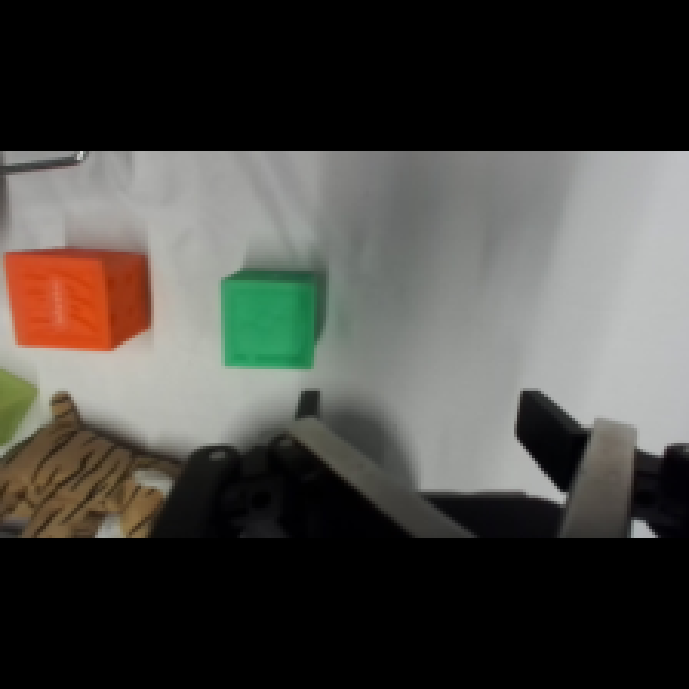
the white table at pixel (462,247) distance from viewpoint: 10.3 inches
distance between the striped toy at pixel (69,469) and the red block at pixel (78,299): 4.7 inches
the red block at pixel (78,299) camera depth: 8.4 inches
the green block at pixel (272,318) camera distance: 8.7 inches
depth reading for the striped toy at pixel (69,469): 9.9 inches
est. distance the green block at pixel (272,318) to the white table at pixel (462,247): 5.6 inches
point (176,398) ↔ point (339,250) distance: 6.6 inches
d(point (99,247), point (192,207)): 2.7 inches
